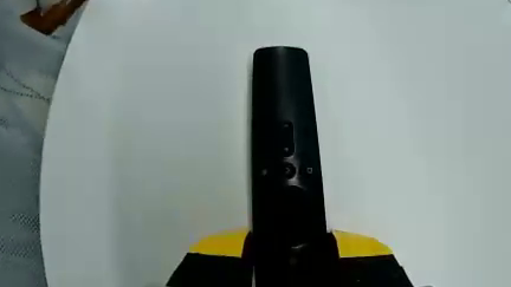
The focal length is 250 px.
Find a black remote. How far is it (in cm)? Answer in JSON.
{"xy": [291, 242], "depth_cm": 11.1}
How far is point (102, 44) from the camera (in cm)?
21.8
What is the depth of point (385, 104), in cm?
15.7
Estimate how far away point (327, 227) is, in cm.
12.8
